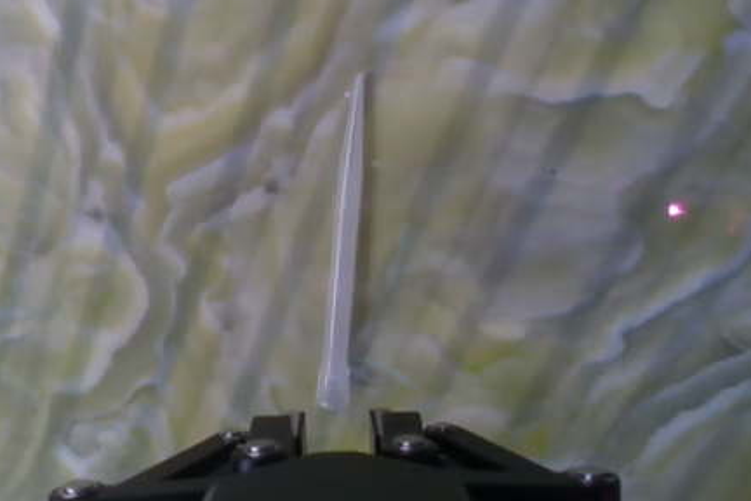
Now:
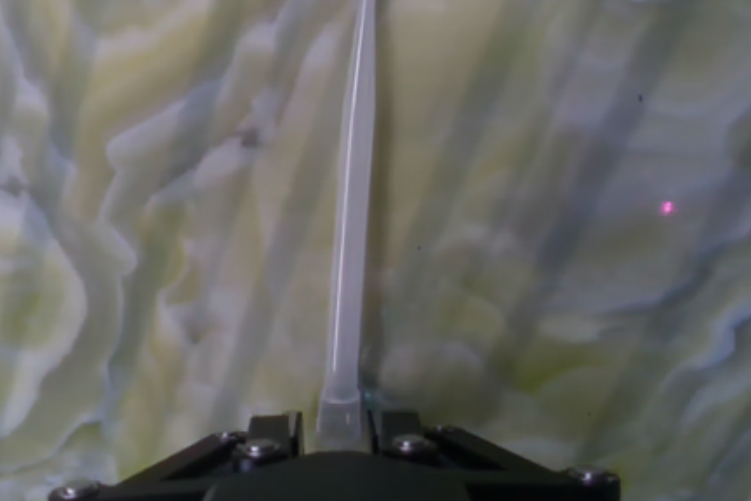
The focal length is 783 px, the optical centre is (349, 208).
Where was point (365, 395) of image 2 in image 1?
[354, 371]
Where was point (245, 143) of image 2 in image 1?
[268, 190]
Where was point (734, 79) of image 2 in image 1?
[622, 160]
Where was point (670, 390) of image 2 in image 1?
[576, 377]
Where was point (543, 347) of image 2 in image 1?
[484, 343]
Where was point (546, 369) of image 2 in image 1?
[487, 359]
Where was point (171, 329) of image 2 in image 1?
[210, 320]
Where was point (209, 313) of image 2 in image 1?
[239, 310]
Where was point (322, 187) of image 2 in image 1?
[324, 223]
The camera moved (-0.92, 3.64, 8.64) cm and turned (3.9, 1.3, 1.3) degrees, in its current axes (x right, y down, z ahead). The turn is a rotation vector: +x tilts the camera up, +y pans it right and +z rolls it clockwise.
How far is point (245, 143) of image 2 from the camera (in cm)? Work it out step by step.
Match in image 1: (268, 190)
Lens distortion: small
With the camera's turn undone = (268, 190) rotated by (-3.9, -1.3, -1.3) degrees = (250, 245)
Shift in y = 245 - 143 = 102 px
Pixels from centre = 245 - 208 = 37 px
Depth = (focal length · move down - pixels from centre · move ahead) / shift = (783 · 3.64 - 37 · 8.64) / 102 = (2850.12 - 319.68) / 102 = 2530.44 / 102 = 24.8 cm
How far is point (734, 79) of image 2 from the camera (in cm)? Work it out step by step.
Match in image 1: (622, 160)
Lens distortion: small
With the camera's turn undone = (622, 160) rotated by (-3.9, -1.3, -1.3) degrees = (601, 208)
Shift in x = 601 - 734 = -133 px
Pixels from centre = 601 - 349 = 252 px
Depth = (focal length · move right - pixels from centre · move ahead) / shift = (783 · (-0.92) - 252 · 8.64) / (-133) = (-720.36 - 2177.28) / (-133) = -2897.64 / (-133) = 21.8 cm
